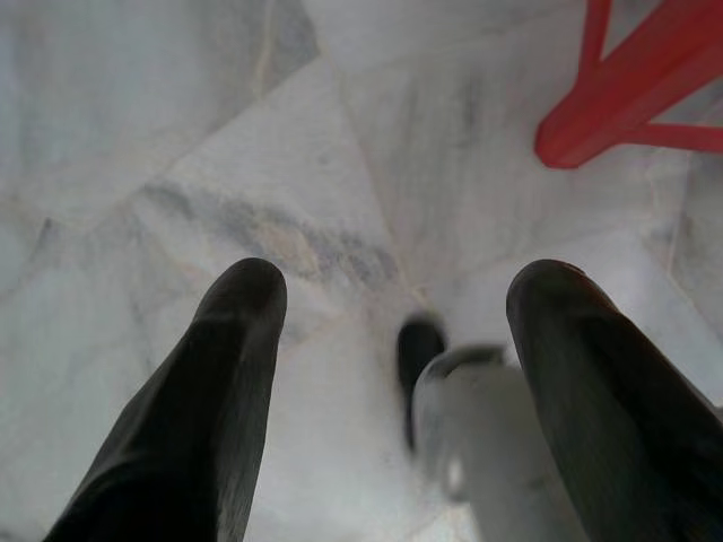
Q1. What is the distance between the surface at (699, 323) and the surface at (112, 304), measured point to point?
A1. 82.6 cm.

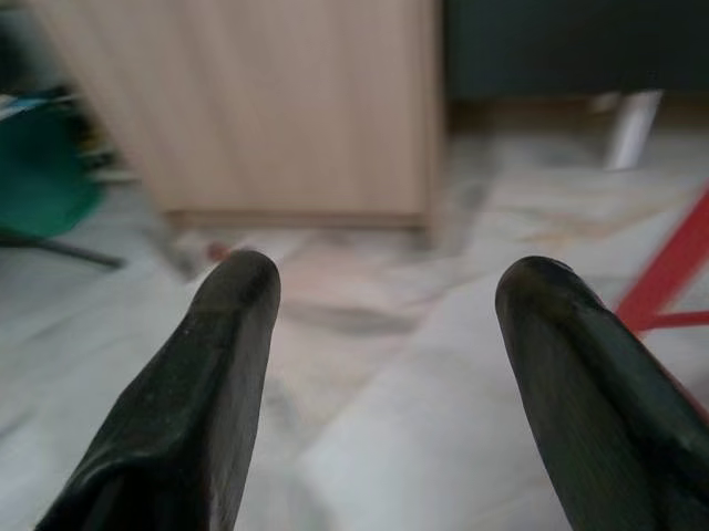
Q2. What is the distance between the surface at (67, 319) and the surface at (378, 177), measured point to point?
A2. 64.5 cm.

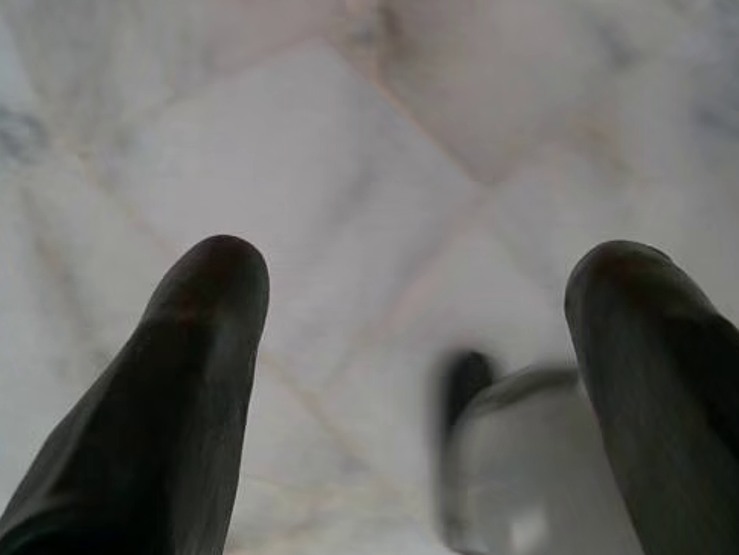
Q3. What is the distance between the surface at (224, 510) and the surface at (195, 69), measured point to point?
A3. 67.2 cm.

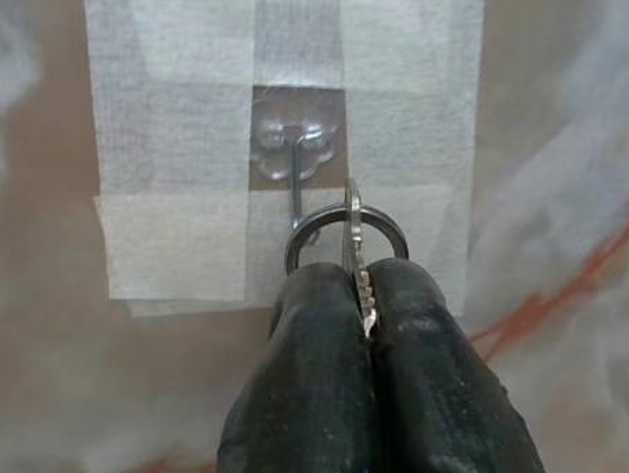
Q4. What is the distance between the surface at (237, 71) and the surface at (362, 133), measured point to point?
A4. 3.3 cm.

